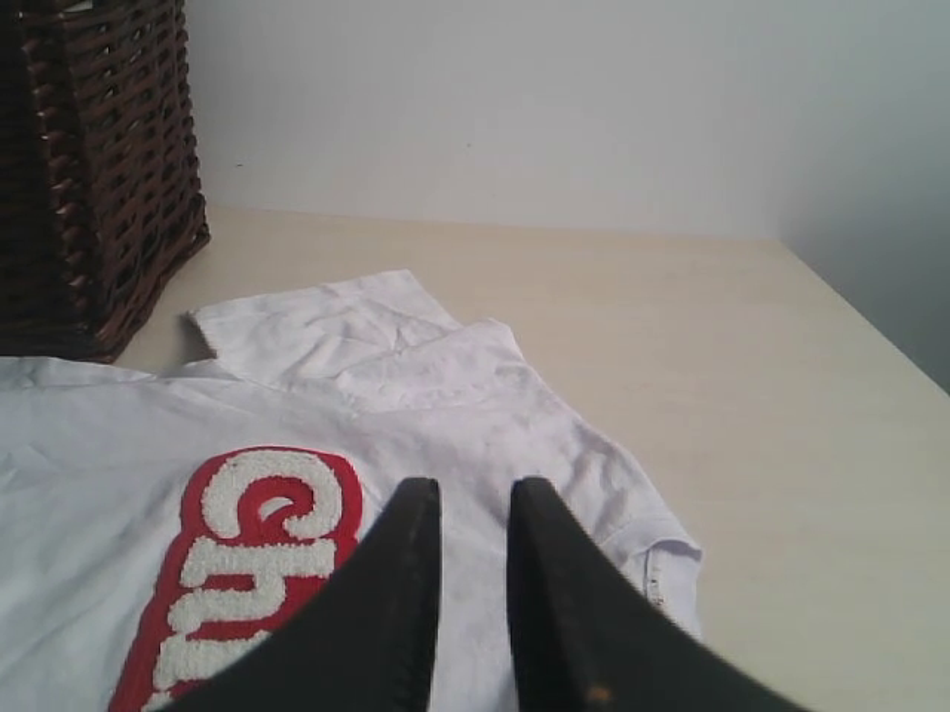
Input: Please give the horizontal and the vertical move that line up the jaws with the basket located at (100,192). Report lengths in metres. Answer in JSON. Count left and down as positive.
Output: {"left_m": 0.196, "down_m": -0.002}
Input: I need to center on the white T-shirt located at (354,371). Shift left or right? Answer in JSON.
Output: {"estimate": "left"}
Input: With 0.1 m more along my pointing direction, would I still be short of the basket? Answer in JSON.
Output: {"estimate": true}
Input: How far forward is the white T-shirt, measured from the fingertips along where the gripper points? Report lengths in metres. Answer in JSON.
Output: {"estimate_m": 0.304}
